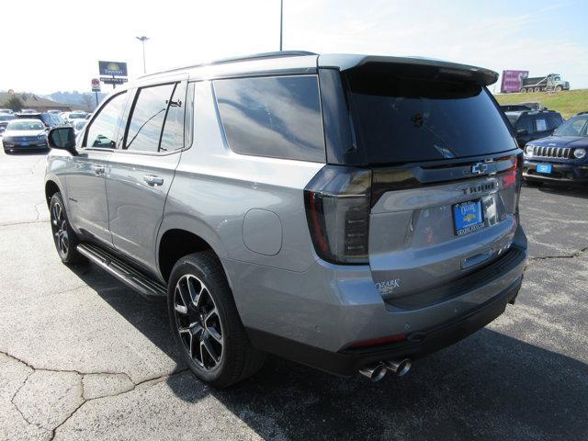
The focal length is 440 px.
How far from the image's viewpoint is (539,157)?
32.0 ft

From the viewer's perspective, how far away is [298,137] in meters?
2.13

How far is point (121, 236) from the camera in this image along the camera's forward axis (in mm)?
3562

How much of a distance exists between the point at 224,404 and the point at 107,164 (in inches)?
84.7

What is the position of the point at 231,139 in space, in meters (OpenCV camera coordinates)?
(-0.35, -0.46, 2.49)

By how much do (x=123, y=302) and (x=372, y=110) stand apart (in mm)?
3067

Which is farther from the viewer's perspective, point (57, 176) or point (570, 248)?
point (570, 248)

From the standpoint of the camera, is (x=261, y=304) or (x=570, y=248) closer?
(x=261, y=304)

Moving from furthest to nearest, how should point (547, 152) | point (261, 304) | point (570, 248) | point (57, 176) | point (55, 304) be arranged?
1. point (547, 152)
2. point (570, 248)
3. point (57, 176)
4. point (55, 304)
5. point (261, 304)

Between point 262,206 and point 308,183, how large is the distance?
0.97ft

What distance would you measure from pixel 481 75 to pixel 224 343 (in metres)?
2.15

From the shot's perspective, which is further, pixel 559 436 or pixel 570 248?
pixel 570 248

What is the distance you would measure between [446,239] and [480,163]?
1.55ft

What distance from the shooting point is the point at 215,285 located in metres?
2.49

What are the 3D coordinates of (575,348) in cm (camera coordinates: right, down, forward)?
(209, 95, 329)

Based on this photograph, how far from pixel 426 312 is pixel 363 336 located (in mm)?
369

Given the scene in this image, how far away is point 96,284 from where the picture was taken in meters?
4.53

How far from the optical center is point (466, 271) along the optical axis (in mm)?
2434

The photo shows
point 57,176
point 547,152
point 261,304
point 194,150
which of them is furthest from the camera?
point 547,152

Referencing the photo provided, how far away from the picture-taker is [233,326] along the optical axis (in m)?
2.45

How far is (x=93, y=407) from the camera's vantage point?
2607mm

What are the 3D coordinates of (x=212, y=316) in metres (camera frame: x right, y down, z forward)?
(-0.49, 0.58, 2.67)

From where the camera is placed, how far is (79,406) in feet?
8.57
